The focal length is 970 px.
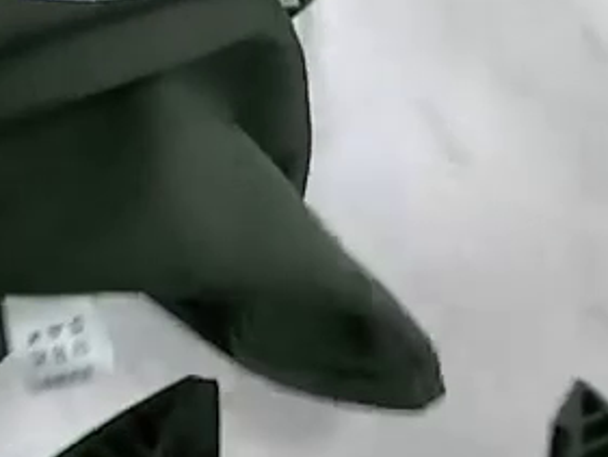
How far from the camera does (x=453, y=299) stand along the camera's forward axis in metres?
0.209

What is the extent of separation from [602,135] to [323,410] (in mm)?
83

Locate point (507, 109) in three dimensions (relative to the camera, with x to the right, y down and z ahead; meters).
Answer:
(0.042, -0.025, 0.206)

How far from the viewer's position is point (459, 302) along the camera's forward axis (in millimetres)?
209

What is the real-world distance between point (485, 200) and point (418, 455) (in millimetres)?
57

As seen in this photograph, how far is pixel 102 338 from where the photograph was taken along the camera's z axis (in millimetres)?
197

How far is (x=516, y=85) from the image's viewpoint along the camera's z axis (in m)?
0.206

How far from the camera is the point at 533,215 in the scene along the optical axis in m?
0.209

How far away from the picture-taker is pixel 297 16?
0.197m

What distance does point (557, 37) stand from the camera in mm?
206

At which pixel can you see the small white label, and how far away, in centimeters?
(55, 343), 19.4 centimeters

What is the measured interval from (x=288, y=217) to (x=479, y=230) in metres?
0.066

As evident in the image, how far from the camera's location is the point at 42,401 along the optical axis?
195 millimetres

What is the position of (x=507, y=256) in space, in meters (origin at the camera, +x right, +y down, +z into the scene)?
(0.043, 0.006, 0.210)

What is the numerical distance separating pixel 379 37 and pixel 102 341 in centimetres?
8.3
